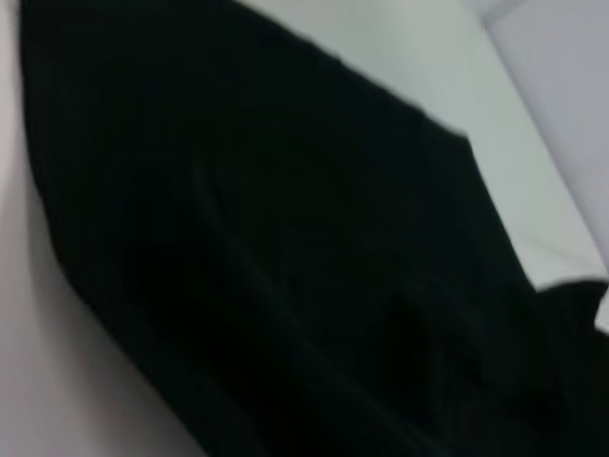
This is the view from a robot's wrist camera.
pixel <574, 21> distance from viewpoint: 1.012 m
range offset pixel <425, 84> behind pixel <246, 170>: 0.335 m
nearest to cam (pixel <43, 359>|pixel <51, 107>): pixel <43, 359>
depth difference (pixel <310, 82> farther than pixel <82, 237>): 0.218 m
